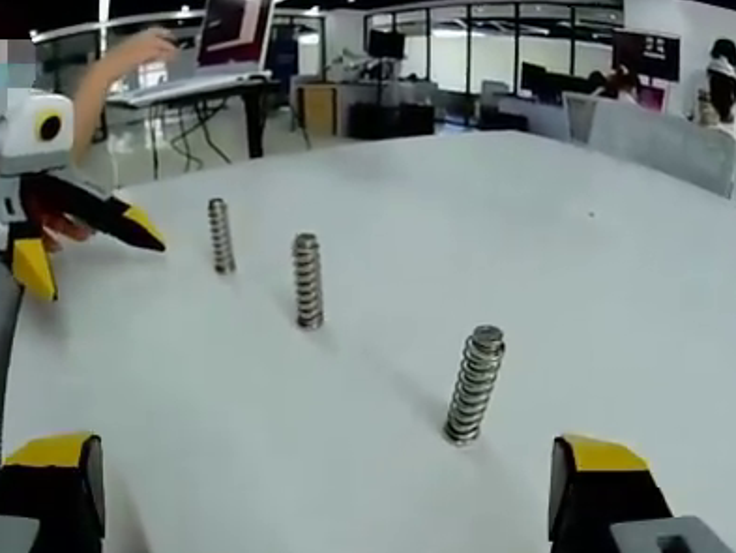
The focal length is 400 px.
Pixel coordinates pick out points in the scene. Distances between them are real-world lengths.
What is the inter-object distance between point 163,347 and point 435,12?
6.11 metres

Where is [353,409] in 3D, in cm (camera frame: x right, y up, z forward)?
(-0.6, -6.4, 18.3)

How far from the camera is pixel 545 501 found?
0.13 m

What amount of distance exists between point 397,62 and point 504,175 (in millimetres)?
5073

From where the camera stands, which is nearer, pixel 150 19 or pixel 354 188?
pixel 354 188

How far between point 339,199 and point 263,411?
331 mm

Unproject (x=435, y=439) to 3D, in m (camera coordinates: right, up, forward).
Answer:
(0.032, -0.073, 0.167)

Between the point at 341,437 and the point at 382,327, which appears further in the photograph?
the point at 382,327

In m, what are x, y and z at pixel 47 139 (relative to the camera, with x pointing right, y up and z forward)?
(-0.248, 0.110, 0.223)

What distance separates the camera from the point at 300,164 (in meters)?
0.64

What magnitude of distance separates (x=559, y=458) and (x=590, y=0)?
5.58m

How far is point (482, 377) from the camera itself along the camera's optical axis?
14.9 centimetres

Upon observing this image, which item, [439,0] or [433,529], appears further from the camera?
[439,0]

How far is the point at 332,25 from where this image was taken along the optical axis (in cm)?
501.9

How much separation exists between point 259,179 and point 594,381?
0.51 meters

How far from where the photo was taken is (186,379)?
0.19 meters

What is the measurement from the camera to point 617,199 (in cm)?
53.4

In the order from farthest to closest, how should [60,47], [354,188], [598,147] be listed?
[60,47] > [598,147] > [354,188]

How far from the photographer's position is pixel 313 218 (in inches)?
16.25

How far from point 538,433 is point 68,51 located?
21.044 feet

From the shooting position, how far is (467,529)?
0.13m

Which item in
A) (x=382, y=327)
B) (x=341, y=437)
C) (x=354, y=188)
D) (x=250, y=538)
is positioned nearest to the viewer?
(x=250, y=538)

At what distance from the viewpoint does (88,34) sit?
3.77m
